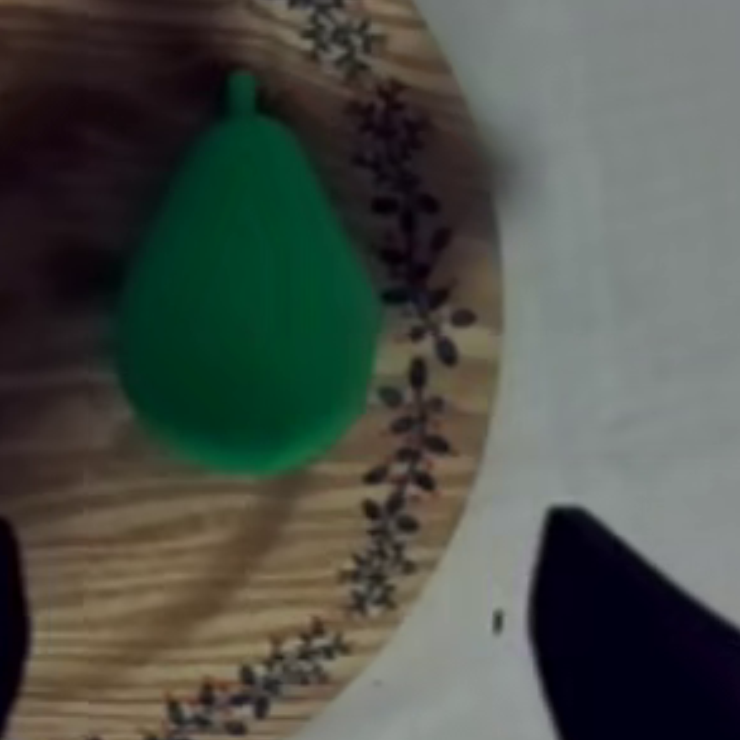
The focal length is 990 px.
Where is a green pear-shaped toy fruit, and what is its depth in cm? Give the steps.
Location: (246, 316)
Opposite edges: (186, 458), (320, 189)
Size in pixels = √((320 − 186)² + (458 − 189)²) = 301 px
Actual size ≈ 6.6 cm
Depth = focal length × actual size ÷ size in pixels = 990 × 6.6 ÷ 301 = 21.7 cm
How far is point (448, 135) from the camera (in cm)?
24.7
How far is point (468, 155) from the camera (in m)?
0.250
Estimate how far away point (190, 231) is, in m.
0.208
